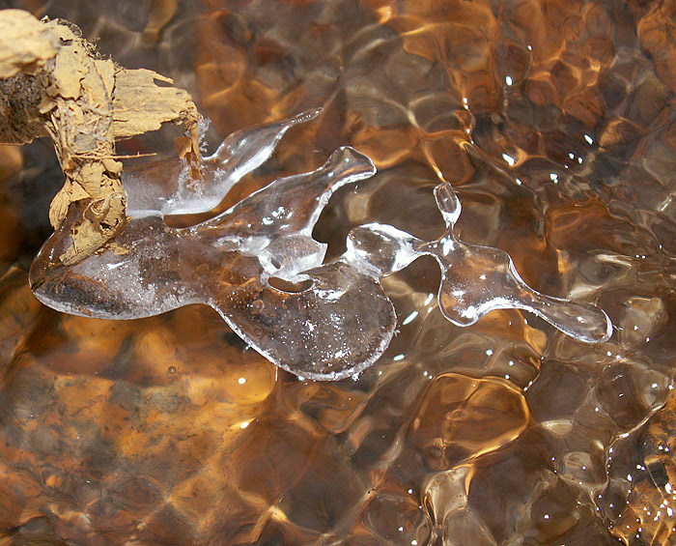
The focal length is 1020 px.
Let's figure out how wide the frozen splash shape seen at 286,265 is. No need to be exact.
9 centimetres
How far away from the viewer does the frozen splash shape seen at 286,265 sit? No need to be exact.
37 centimetres
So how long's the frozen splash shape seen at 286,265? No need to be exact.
20 centimetres
